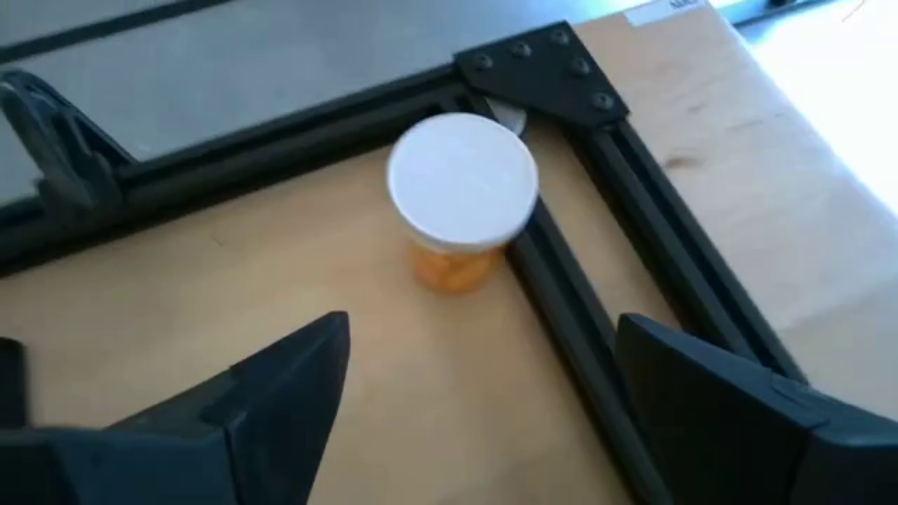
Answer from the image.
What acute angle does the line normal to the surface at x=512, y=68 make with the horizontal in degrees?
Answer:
88 degrees
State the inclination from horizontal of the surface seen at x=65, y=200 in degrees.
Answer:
33 degrees
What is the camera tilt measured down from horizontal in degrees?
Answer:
68 degrees
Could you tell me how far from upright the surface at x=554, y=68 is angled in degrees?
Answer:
89 degrees
